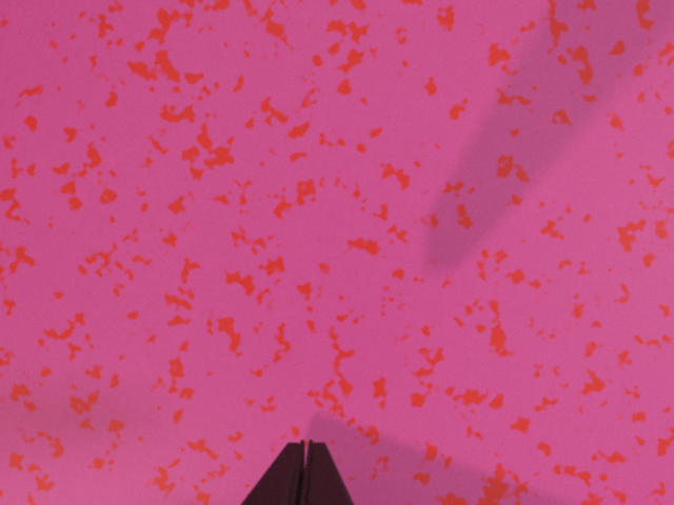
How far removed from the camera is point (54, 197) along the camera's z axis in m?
0.168

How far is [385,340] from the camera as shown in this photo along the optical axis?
0.552 feet

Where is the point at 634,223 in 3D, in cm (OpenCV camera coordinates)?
(8.4, -0.8, 16.3)

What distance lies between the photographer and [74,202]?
16.8cm

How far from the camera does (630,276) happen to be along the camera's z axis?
16.4 cm

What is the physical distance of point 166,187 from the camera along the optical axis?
0.546ft

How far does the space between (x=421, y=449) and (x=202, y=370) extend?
69 mm

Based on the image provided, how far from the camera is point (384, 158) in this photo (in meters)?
0.163

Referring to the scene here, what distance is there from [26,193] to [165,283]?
4.8cm

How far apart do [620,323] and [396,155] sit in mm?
80

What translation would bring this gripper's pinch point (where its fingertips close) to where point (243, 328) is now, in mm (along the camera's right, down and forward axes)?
(-20, -30, 27)

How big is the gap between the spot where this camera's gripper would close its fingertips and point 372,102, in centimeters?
9.9

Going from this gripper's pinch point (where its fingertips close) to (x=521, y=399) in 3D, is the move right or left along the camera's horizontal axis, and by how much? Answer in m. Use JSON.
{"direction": "right", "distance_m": 0.061}

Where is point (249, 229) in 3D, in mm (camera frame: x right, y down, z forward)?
(-25, -7, 167)

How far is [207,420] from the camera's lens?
6.79 inches

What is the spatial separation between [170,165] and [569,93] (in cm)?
11.4

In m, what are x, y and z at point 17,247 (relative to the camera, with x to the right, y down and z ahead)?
(-0.094, -0.001, 0.170)

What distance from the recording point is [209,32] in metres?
0.162

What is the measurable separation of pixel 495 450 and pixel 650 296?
0.206ft

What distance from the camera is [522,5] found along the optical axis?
158 millimetres
